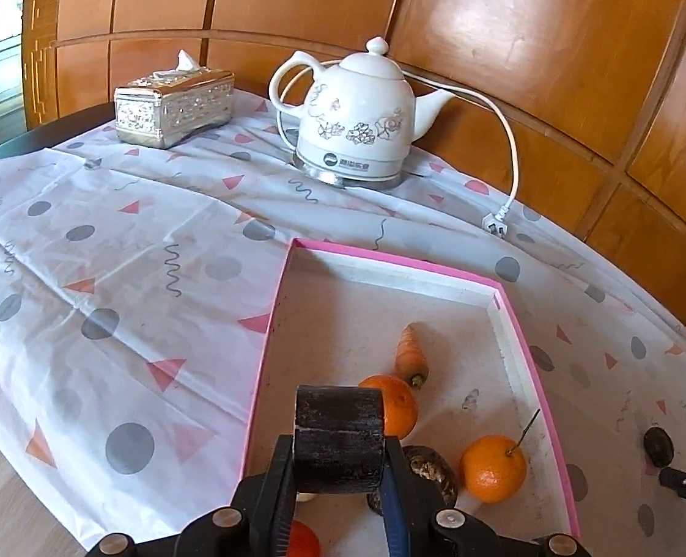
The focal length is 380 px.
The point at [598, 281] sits 0.453 m from the camera.
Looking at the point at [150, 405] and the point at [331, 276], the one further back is the point at [331, 276].
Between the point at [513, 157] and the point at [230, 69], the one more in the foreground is the point at [513, 157].
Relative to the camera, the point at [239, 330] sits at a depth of 0.253 m.
